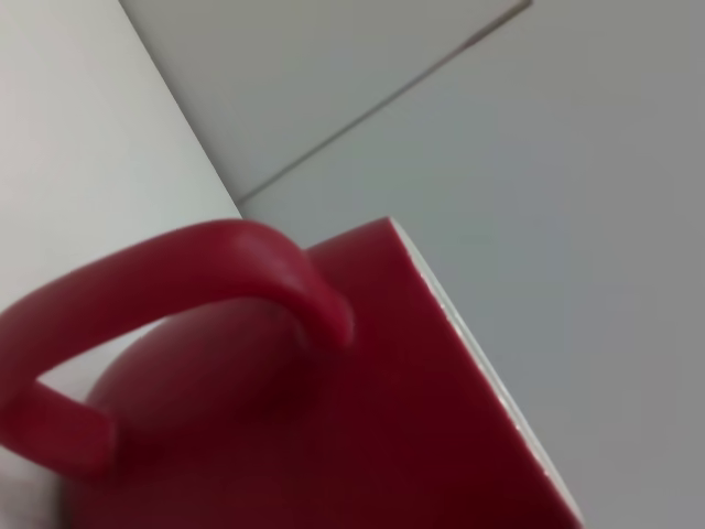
What's the depth of the point at x=470, y=279 in this frame? Answer in a sentence.
=> The depth of the point at x=470, y=279 is 459 millimetres.
Length of the straight line joining the point at x=268, y=122 and the point at x=318, y=83? Answer in a sentence.
=> As the crow flies, the point at x=268, y=122 to the point at x=318, y=83 is 45 millimetres.
I'd like the distance from the camera to the point at x=537, y=127. Answer in a sentence.
=> Relative to the camera, the point at x=537, y=127 sits at a depth of 432 millimetres.
Give the 3D distance separating the point at x=489, y=28 and the point at x=593, y=148. Answer in a sentence.
=> The real-world distance between the point at x=489, y=28 and the point at x=593, y=148 is approximately 101 millimetres.
Using depth, how far is the point at x=537, y=127 from the point at x=671, y=152? Answer in a sentence.
=> A string stretched from the point at x=537, y=127 to the point at x=671, y=152 would measure 84 millimetres.
